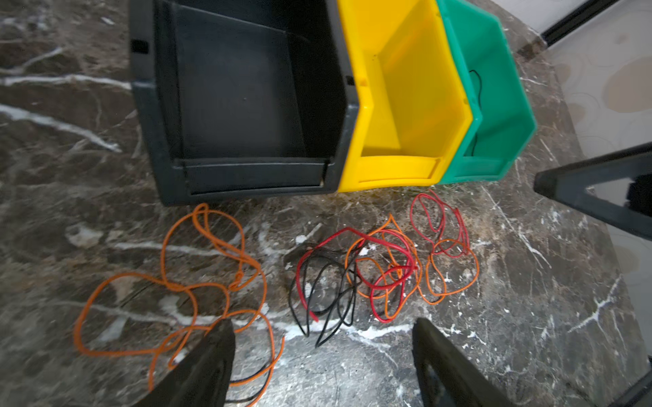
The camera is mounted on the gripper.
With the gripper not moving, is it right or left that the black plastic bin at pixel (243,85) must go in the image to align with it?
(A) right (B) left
A
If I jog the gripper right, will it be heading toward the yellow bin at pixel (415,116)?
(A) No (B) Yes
B
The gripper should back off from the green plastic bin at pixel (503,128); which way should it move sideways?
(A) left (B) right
A
